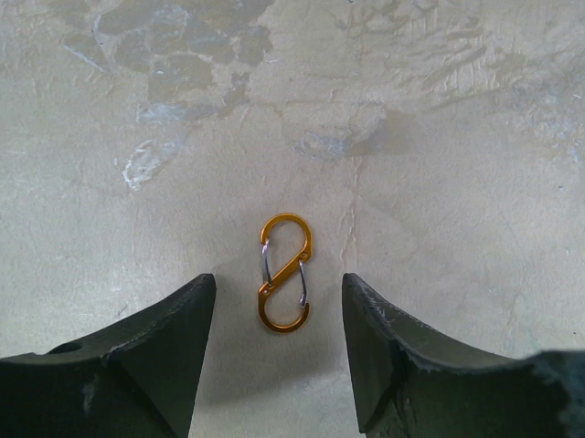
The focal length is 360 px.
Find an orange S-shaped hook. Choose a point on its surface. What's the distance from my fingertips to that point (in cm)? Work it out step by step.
Where the fingertips would meet: pixel (277, 281), depth: about 14.8 cm
Orange S-shaped hook: pixel (272, 283), depth: about 15.6 cm
Ahead = object depth - fingertip depth = 15.6 - 14.8 = 0.8 cm
Right of the fingertips: about -0.2 cm
Down from the fingertips: about 0.2 cm
Total distance = sqrt(ahead^2 + right^2 + down^2) = sqrt(0.8^2 + (-0.2)^2 + 0.2^2) = 0.8 cm
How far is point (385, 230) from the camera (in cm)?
16.5
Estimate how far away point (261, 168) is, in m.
0.158
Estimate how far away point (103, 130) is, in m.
0.150
